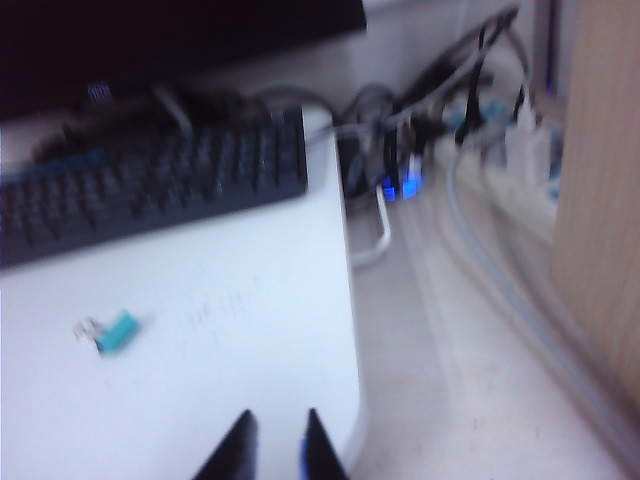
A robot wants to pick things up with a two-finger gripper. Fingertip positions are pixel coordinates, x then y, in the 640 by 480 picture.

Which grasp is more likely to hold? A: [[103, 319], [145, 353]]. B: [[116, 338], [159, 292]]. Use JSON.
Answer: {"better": "A", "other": "finger_hits_object"}

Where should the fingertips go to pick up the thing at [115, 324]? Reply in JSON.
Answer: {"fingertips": [[100, 326], [144, 347]]}

